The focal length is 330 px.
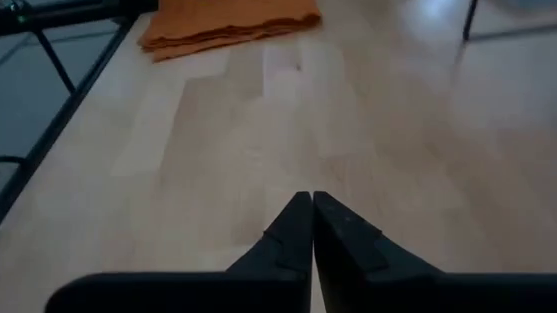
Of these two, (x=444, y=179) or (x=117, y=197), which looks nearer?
(x=444, y=179)

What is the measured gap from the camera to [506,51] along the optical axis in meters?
0.31

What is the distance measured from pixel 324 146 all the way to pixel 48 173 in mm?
238

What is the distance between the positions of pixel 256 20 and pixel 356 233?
1.278ft

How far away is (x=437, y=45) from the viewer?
0.33 metres

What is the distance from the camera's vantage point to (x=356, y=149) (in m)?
0.25

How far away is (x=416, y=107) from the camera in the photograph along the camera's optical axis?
0.889 feet

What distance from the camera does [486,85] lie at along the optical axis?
27.8cm

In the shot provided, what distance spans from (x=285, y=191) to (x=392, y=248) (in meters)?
0.16

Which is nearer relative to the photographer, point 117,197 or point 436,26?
point 117,197

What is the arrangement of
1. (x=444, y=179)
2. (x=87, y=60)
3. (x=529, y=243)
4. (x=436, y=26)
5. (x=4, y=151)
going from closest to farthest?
(x=529, y=243) < (x=444, y=179) < (x=4, y=151) < (x=436, y=26) < (x=87, y=60)

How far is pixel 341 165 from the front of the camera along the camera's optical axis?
23.9cm

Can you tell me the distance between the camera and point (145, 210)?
236 millimetres

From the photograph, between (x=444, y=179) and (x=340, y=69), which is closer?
(x=444, y=179)

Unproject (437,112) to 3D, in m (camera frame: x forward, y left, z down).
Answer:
(0.263, -0.131, -0.036)

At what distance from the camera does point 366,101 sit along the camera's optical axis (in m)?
0.29

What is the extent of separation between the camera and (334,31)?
1.269ft

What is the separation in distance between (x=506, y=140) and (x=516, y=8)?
0.23 m

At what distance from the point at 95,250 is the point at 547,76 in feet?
1.26

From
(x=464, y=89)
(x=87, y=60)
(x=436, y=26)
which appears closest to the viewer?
(x=464, y=89)

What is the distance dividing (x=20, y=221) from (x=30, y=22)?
0.46 m

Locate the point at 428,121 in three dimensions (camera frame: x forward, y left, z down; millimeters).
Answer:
(257, -120, -28)

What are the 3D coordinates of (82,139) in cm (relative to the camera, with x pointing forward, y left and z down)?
(30.8, 18.7, -1.6)
